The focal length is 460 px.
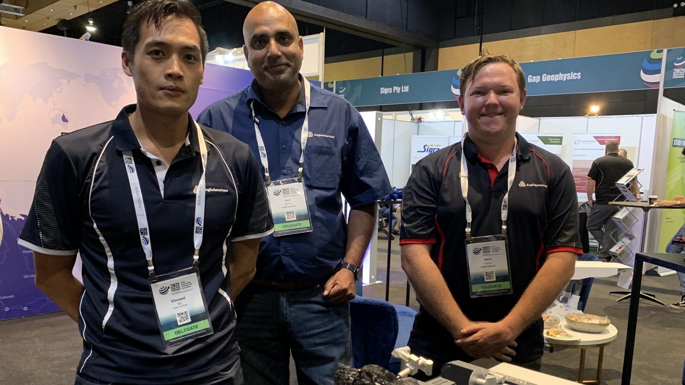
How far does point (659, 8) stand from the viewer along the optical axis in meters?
8.32

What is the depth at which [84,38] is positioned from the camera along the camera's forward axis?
4.74m

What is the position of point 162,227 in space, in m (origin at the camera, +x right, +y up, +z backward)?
(-0.39, -0.08, -1.01)

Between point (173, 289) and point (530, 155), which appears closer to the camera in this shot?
point (173, 289)

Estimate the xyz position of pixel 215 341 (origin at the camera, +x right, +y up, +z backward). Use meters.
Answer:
(-0.29, -0.34, -1.06)

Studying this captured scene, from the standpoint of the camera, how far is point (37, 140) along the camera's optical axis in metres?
4.13

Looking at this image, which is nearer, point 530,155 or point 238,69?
point 530,155

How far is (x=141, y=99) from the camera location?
3.47ft

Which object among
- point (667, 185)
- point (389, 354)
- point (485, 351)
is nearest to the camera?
point (485, 351)

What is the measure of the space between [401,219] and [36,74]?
13.1 feet

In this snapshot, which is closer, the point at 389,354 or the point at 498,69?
the point at 498,69

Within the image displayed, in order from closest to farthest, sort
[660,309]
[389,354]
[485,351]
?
[485,351]
[389,354]
[660,309]

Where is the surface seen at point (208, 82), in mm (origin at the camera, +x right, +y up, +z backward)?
(-1390, 1140, -4773)

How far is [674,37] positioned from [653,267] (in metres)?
4.30

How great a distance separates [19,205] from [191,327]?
13.0ft

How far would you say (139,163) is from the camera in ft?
3.36

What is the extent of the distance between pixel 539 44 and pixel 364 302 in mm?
9185

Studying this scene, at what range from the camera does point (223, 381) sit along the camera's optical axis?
1.06 m

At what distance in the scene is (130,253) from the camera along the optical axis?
99cm

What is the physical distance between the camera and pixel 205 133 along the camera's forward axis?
3.86 ft

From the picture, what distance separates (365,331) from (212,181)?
127 cm

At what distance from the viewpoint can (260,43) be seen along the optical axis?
1.45 metres

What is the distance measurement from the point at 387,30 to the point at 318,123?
28.2 feet
